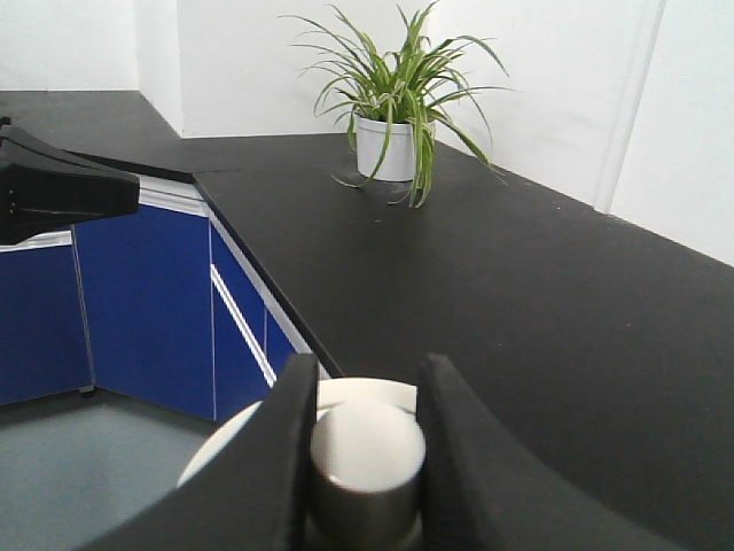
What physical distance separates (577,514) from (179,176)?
123.5cm

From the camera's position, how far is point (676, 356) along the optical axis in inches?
27.36

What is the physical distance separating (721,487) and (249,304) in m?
0.749

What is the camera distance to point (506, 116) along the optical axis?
1.398m

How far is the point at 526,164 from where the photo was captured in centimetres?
135.8

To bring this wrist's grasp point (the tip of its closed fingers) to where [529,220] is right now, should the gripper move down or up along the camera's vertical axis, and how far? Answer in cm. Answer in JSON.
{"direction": "up", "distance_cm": 10.2}

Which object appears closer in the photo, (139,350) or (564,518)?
(564,518)

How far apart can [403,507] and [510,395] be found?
52.4cm

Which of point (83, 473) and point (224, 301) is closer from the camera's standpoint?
point (224, 301)

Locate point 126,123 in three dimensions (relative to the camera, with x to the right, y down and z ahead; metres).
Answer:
(-0.652, -0.367, 1.542)

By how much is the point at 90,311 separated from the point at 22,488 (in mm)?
457

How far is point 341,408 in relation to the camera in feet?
0.370

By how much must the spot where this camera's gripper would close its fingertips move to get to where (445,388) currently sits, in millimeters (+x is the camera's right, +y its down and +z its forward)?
(14, -6, -17)

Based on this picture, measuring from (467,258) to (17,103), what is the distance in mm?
1488

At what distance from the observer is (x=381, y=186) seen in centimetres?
120.0

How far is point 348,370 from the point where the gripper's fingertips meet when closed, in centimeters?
50.0

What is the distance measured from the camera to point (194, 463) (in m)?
0.126

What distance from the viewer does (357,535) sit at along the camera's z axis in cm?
10.0

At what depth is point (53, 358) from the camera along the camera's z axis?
59.54 inches

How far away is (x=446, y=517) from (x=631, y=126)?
1.160 metres

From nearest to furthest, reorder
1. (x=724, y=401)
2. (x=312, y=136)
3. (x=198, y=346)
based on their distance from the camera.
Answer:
(x=724, y=401), (x=198, y=346), (x=312, y=136)

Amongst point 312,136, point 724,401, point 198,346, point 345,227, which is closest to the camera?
point 724,401

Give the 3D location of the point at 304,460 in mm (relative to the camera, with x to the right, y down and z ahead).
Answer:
(-11, 35, 98)

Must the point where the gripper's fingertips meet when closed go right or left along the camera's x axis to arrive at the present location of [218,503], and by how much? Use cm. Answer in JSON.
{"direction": "left", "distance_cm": 1.8}

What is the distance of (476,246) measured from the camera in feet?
3.129

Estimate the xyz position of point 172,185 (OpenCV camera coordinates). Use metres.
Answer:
(-0.422, -0.159, 1.231)
